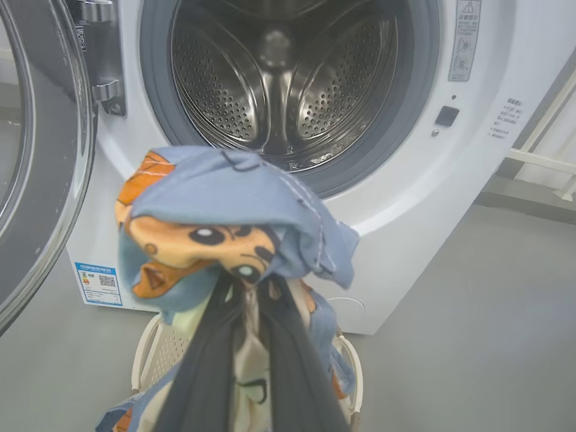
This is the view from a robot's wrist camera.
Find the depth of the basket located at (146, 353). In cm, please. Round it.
About 37 cm from the camera.
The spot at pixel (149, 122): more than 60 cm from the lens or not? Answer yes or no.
No
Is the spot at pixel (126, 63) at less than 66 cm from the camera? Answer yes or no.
Yes
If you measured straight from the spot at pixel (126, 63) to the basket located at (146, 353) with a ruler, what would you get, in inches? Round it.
That's roughly 14 in.
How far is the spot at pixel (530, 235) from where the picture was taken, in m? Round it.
Looks like 1.15 m.
